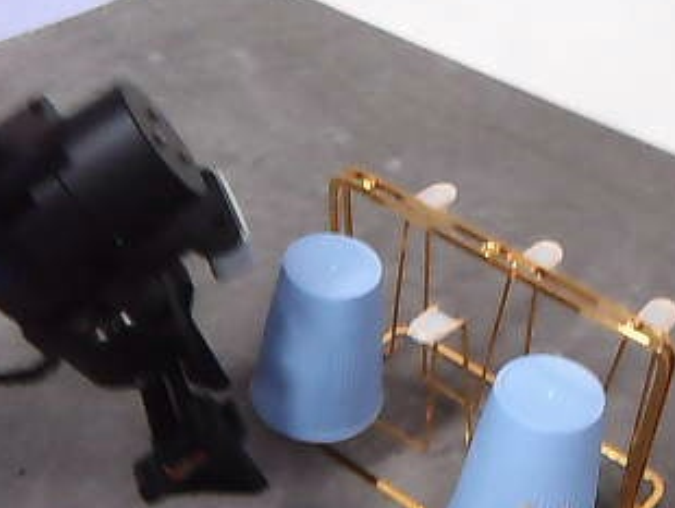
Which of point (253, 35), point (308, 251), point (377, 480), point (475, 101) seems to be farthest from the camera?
point (253, 35)

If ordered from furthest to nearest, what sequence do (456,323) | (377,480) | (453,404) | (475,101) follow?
(475,101) → (453,404) → (377,480) → (456,323)

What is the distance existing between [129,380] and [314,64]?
22.24 inches

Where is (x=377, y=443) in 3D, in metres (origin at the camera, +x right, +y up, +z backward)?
(0.026, -0.123, -0.632)

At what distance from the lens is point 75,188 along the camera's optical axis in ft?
1.417

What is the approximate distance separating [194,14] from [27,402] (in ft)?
1.817

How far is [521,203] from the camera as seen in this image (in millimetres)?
835

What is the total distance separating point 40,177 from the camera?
1.415 ft

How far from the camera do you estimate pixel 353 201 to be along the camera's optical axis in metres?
0.832

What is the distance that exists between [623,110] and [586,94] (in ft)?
0.131

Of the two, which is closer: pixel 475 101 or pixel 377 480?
pixel 377 480

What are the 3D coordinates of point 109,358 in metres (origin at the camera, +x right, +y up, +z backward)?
(-0.111, -0.052, -0.496)

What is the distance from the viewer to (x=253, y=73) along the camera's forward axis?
99.6cm

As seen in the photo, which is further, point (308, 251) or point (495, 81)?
point (495, 81)

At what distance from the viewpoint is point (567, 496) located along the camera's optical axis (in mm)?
473

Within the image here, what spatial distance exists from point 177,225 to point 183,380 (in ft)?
0.372

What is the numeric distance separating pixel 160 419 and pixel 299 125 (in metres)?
0.439

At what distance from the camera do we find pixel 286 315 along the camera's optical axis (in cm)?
55.0

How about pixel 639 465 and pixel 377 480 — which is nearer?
pixel 639 465

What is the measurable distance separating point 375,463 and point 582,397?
188 millimetres

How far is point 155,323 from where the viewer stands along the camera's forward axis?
1.620 feet

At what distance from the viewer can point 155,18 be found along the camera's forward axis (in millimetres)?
1082

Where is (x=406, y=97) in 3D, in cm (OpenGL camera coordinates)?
(6.7, 15.1, -96.9)
